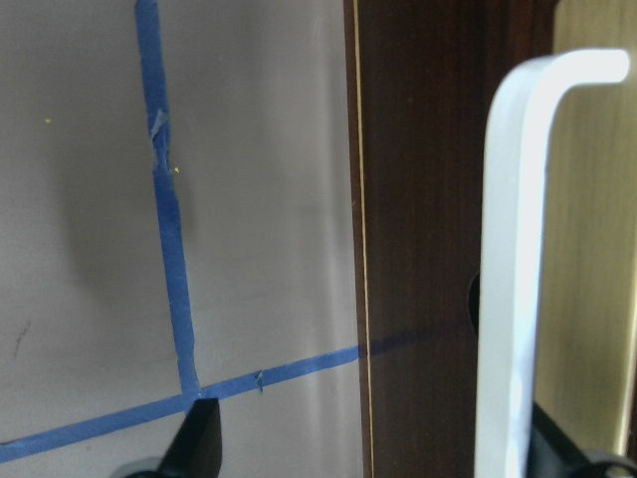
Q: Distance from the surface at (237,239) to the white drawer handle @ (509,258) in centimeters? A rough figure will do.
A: 16cm.
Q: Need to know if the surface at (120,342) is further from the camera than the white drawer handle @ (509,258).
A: Yes.
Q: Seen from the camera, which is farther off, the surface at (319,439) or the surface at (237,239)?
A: The surface at (319,439).
